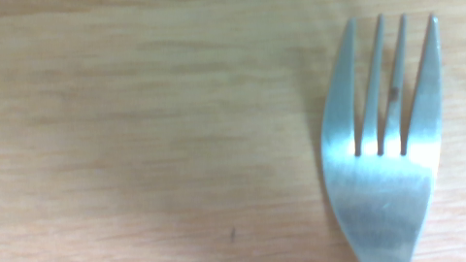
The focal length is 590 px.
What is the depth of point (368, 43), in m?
0.143
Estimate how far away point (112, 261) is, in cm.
14.5
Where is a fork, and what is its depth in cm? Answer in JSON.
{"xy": [380, 182], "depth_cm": 14.0}
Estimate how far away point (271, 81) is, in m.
0.143
